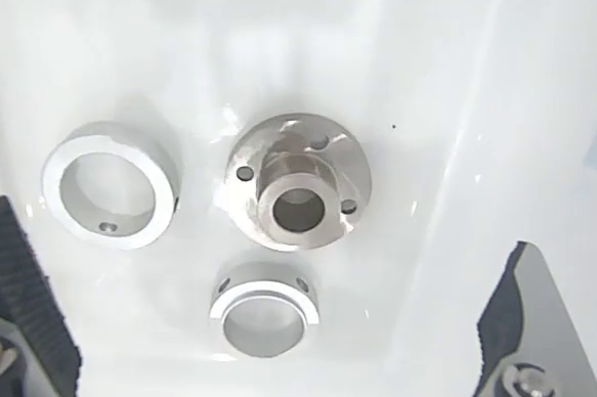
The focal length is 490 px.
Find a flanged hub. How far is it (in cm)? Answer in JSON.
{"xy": [340, 179], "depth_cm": 17.6}
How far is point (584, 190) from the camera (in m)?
0.19
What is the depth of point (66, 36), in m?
0.17
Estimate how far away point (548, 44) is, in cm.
16.3
